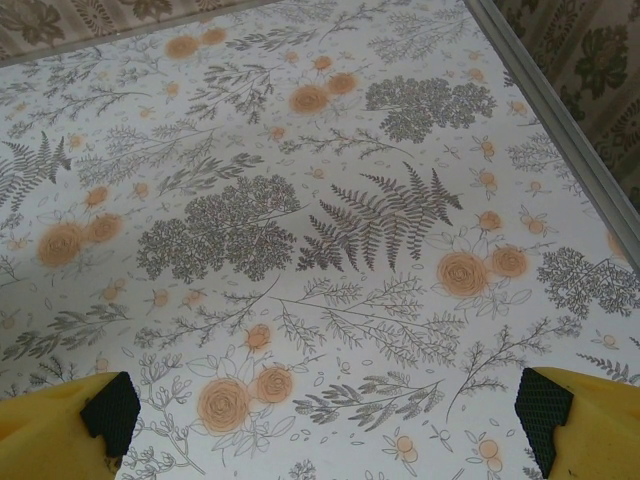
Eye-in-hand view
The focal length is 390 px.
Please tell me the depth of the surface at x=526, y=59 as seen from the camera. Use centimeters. 42
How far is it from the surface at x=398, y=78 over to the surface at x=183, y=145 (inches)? 9
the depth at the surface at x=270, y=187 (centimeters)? 37
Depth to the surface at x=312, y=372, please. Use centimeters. 30
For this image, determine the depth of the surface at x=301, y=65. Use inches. 17
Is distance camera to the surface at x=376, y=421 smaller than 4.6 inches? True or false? False.
